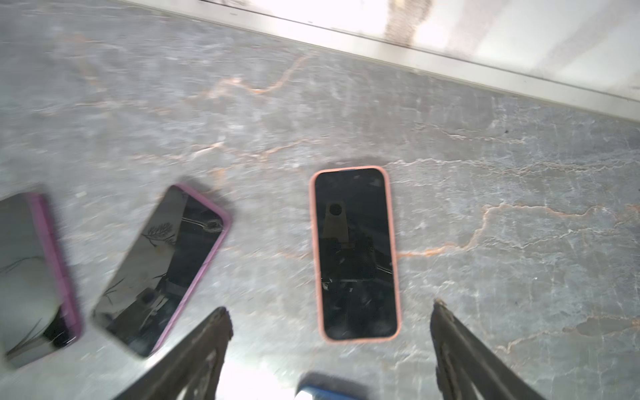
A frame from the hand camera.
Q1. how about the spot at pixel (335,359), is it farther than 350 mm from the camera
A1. no

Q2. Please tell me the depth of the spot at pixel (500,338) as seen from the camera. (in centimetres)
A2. 21.2 cm

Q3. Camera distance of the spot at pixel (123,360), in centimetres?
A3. 21.6 cm

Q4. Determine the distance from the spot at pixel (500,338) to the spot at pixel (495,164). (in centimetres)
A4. 15.5 cm

